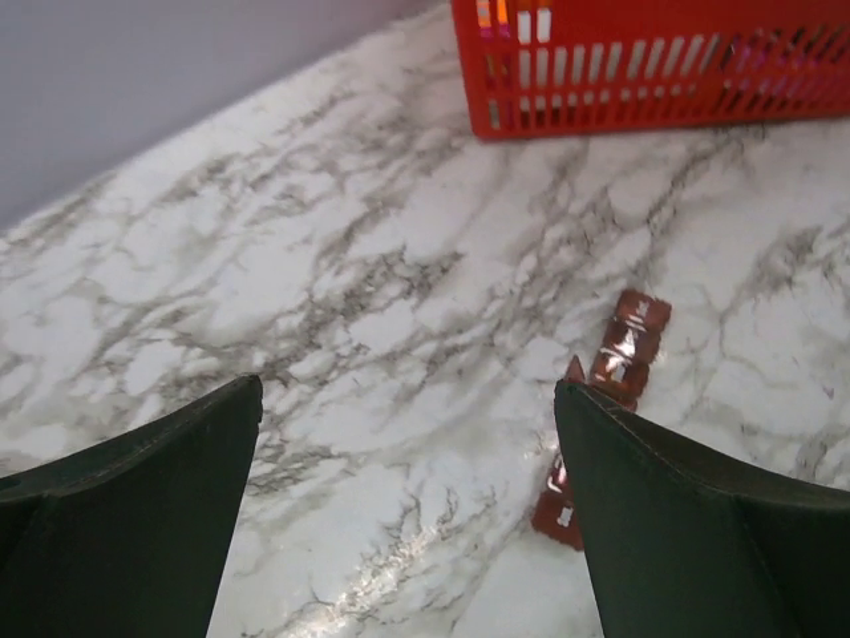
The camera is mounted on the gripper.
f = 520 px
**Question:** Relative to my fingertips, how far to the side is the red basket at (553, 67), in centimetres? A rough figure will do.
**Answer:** right: 11 cm

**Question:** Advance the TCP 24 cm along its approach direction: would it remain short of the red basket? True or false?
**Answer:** true

